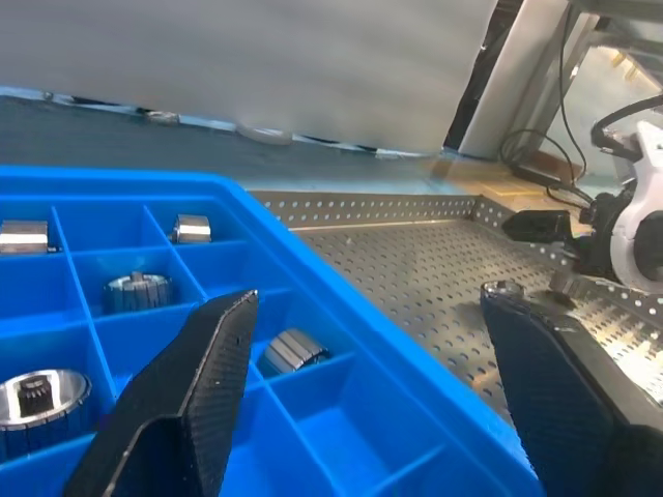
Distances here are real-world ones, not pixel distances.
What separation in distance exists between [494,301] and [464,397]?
7.9cm

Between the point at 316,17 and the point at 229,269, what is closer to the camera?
the point at 229,269

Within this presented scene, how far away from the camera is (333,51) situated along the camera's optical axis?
2.182ft

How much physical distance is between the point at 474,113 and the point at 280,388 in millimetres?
1033

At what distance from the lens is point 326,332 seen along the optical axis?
0.697 ft

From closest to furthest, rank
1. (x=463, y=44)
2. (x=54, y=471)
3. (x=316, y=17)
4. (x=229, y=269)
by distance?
(x=54, y=471) < (x=229, y=269) < (x=316, y=17) < (x=463, y=44)

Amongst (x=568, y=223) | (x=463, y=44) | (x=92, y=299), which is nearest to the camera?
(x=92, y=299)

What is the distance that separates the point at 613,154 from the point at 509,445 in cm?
27.1

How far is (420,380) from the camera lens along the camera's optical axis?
17.3 cm

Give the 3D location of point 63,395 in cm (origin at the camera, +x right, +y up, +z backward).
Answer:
(-9.7, -5.2, -14.8)

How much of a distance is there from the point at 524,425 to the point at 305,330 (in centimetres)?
15.1

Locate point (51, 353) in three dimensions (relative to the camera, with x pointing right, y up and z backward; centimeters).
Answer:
(-11.3, -4.1, -16.4)

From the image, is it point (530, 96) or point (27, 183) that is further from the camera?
point (530, 96)

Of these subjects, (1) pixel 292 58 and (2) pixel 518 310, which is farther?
(1) pixel 292 58

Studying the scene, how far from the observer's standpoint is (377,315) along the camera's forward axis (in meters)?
0.203

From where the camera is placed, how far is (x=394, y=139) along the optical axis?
2.759 ft

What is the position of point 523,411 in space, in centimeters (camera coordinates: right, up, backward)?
(4.0, -3.3, -8.4)

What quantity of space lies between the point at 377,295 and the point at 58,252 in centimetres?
21.8

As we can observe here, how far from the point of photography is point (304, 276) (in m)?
0.230

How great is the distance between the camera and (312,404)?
0.190 m

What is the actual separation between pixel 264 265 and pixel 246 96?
0.463 m

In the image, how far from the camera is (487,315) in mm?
104

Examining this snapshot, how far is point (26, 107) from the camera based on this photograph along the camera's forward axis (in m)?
0.479
